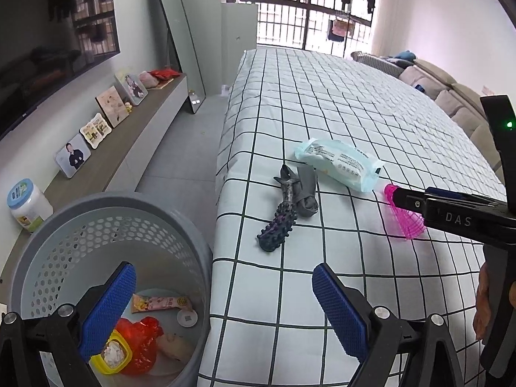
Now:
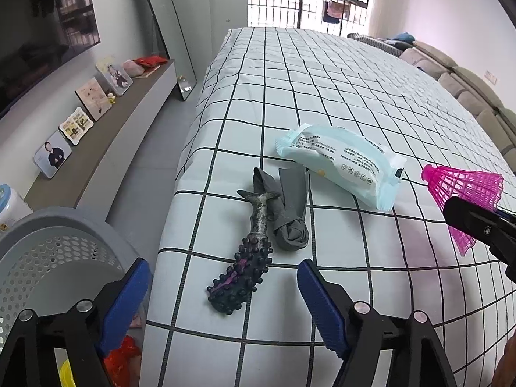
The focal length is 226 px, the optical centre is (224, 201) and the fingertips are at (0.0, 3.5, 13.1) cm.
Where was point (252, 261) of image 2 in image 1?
[286, 216]
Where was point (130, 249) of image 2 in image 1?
[189, 220]
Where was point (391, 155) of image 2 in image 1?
[374, 160]
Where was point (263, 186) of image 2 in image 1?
[289, 176]
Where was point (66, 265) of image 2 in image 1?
[101, 248]
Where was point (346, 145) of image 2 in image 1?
[341, 152]
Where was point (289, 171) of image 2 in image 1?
[303, 169]
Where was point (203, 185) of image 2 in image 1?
[246, 175]
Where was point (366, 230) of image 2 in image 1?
[356, 208]
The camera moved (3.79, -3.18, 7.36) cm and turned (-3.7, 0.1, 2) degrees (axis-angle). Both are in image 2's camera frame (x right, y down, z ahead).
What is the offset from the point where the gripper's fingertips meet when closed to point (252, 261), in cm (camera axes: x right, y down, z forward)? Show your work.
Match in image 1: (286, 216)
Lens distortion: small
With the camera's turn undone = (286, 216) rotated by (3.7, -0.1, -2) degrees = (286, 199)
Disparity in y = 199 − 261 = -62 px
Pixels from centre = 199 − 201 = -2 px
Depth = (focal length × move down − pixels from centre × move ahead) ÷ disparity = (226 × (-3.18) − (-2) × 7.36) ÷ (-62) = (-718.68 − (-14.72)) ÷ (-62) = -703.96 ÷ (-62) = 11.4 cm
Right of the camera = (x − centre x) × depth ÷ focal length = (252 − 224) × 11.4 ÷ 226 = 1.4 cm
Down from the camera = (y − centre y) × depth ÷ focal length = (261 − 201) × 11.4 ÷ 226 = 3.0 cm
Offset = (right, down, depth) − fingertips = (1.4, 3.0, 11.4) − (0.0, 3.5, 13.1) = (1.4, -0.5, -1.7) cm
Would the fingertips close on that exact spot? yes
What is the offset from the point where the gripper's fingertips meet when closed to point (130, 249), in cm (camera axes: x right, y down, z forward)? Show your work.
Match in image 1: (189, 220)
Lens distortion: too large to triangulate
Depth ≈ 16.7 cm
Right of the camera ≈ -7.5 cm
Down from the camera ≈ 3.9 cm
Offset = (right, down, depth) − fingertips = (-7.5, 3.9, 16.7) − (0.0, 3.5, 13.1) = (-7.5, 0.4, 3.6) cm
Would the fingertips close on that exact spot? no
